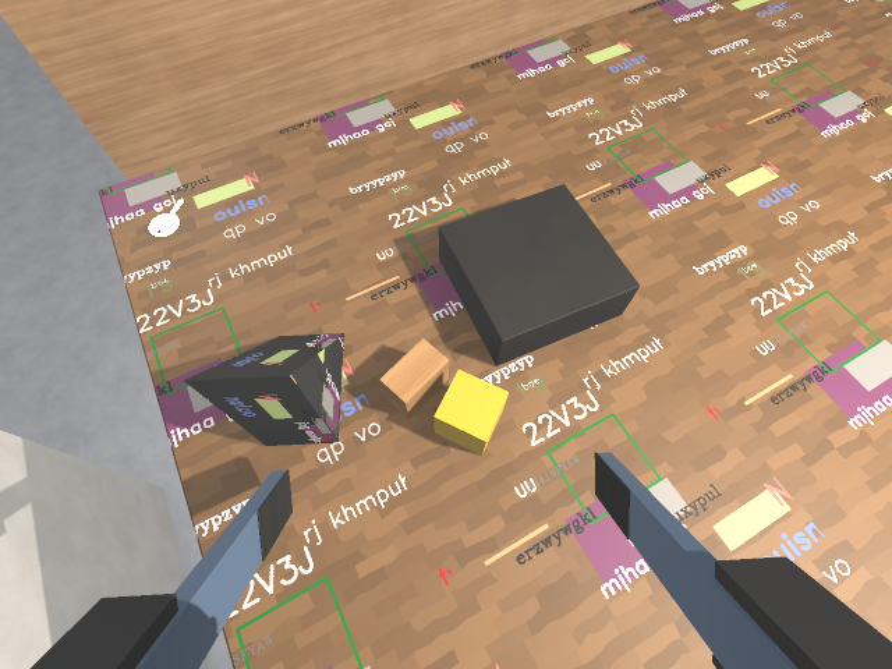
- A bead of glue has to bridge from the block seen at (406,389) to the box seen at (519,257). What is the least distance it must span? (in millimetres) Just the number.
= 39
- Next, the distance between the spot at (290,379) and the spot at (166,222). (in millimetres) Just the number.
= 300
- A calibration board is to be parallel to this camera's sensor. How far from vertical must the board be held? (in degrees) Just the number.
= 62
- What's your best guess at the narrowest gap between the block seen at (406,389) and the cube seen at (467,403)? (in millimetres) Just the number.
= 11
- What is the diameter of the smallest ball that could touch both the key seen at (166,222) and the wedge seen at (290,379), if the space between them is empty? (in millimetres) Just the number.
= 156
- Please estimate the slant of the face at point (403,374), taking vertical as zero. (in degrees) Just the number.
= 90
